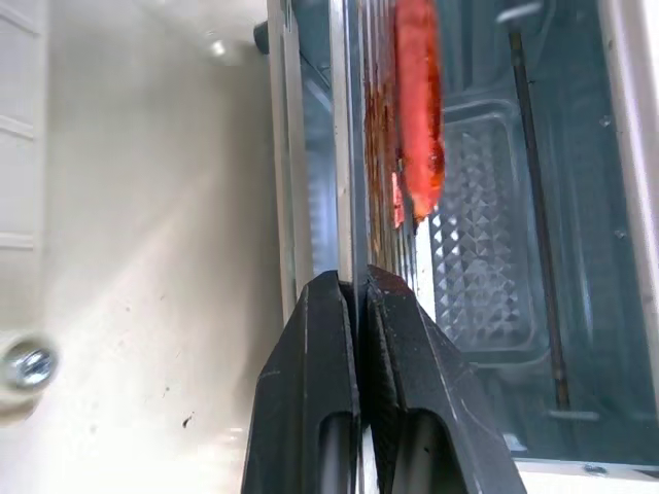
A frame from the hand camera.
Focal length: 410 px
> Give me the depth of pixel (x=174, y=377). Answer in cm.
It's about 17.3 cm away.
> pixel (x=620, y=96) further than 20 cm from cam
nope
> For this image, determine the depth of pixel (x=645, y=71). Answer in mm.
That's 144 mm.
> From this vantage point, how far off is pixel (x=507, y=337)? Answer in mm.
Its depth is about 281 mm.
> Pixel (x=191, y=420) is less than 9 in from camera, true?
yep
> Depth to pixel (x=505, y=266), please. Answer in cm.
The camera is 28.2 cm from pixel (x=505, y=266).
